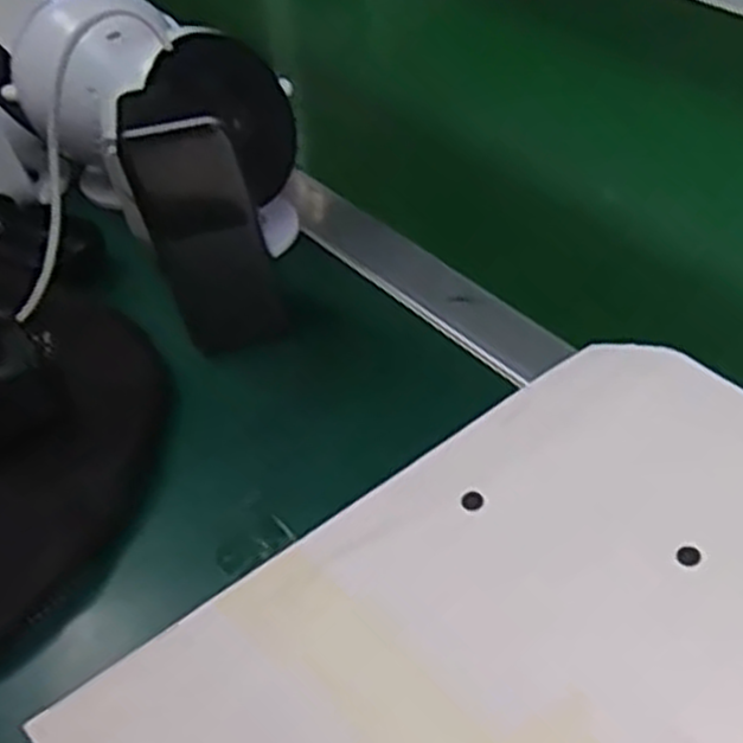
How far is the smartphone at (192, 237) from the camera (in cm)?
48.0
